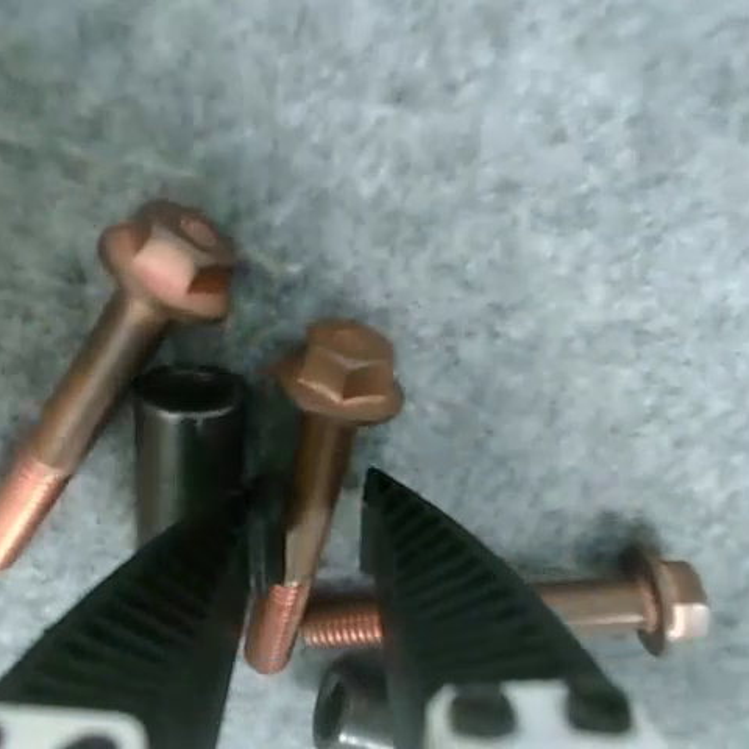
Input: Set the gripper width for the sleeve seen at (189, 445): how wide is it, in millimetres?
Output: 17
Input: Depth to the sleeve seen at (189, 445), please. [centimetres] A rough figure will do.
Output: 11
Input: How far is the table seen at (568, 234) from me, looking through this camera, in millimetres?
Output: 112
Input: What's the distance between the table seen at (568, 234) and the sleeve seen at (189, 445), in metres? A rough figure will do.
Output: 0.07
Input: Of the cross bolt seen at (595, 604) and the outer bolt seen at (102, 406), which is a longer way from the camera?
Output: cross bolt
